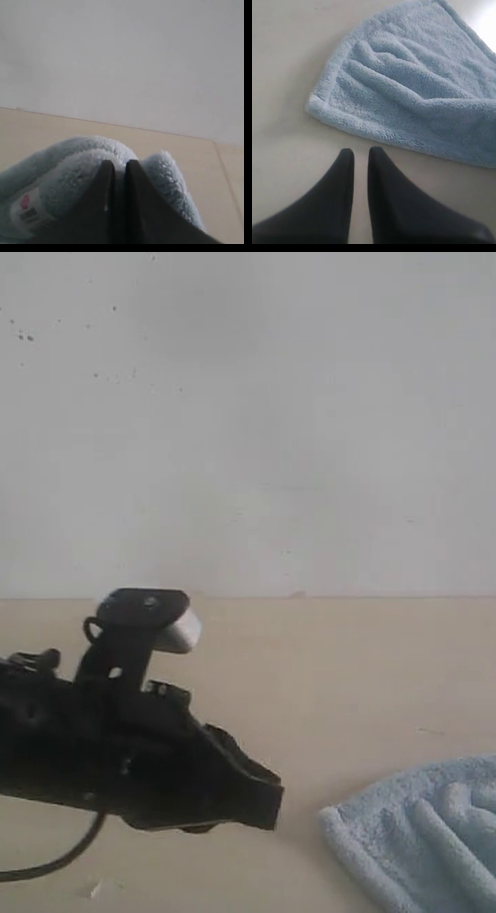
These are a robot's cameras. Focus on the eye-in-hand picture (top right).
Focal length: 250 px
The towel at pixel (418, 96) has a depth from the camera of 29 centimeters.
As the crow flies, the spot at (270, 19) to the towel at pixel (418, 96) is 19 centimeters.
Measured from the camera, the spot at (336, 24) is 31 centimeters away.
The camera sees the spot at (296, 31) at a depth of 28 centimeters.
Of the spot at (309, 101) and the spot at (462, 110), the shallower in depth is the spot at (309, 101).
